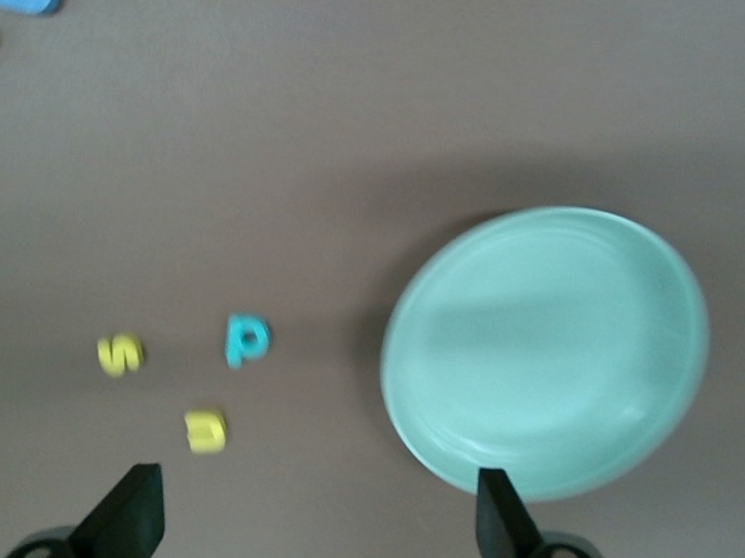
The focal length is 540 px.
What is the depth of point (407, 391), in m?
0.34
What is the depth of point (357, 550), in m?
0.40
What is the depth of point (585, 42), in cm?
29.3
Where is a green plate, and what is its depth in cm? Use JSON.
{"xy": [545, 351], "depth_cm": 34.7}
